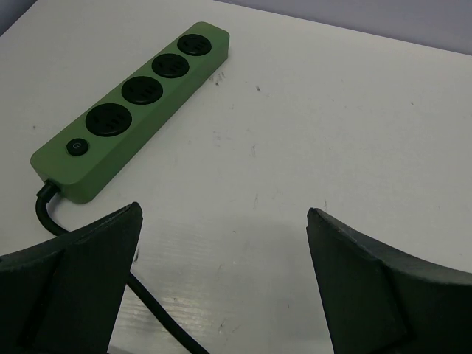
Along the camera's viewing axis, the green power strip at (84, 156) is 22.2 centimetres out.
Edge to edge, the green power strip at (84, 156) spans 5.4 centimetres.
